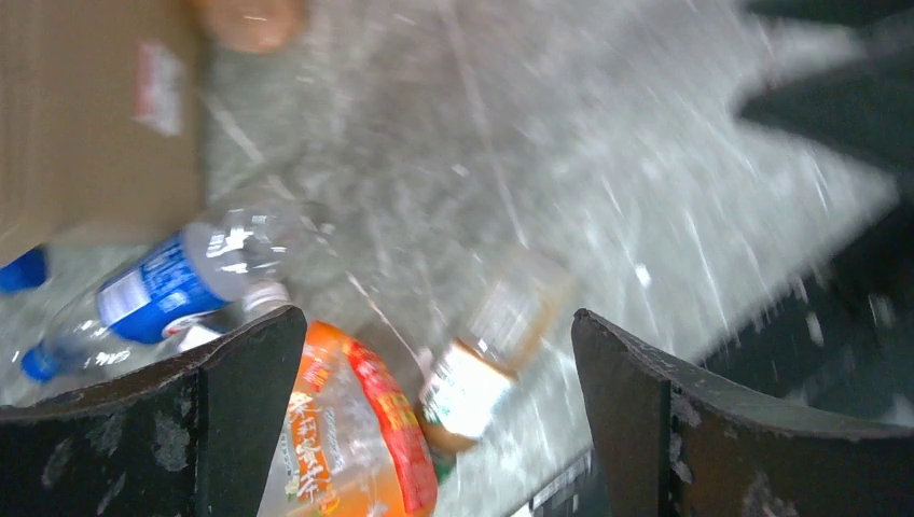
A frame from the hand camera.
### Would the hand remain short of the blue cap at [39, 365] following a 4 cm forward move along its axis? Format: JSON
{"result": true}

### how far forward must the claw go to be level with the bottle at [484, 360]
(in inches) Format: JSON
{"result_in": 2.4}

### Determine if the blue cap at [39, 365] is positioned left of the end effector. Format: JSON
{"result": true}

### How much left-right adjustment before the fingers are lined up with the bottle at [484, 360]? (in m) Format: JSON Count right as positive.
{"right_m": 0.024}

